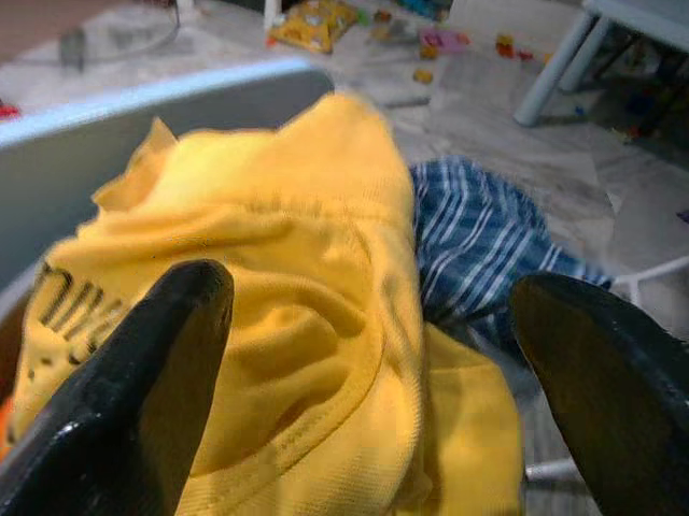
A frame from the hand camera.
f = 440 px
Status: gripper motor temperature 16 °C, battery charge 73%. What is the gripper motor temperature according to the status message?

16 °C

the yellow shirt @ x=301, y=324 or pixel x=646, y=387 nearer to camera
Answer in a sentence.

Weighing the yellow shirt @ x=301, y=324 against pixel x=646, y=387 for camera distance, the nearer is pixel x=646, y=387.

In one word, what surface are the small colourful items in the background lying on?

Floor

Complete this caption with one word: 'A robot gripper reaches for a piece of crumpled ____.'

Clothing

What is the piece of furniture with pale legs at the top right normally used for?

It is normally used for sitting on or for putting things on.

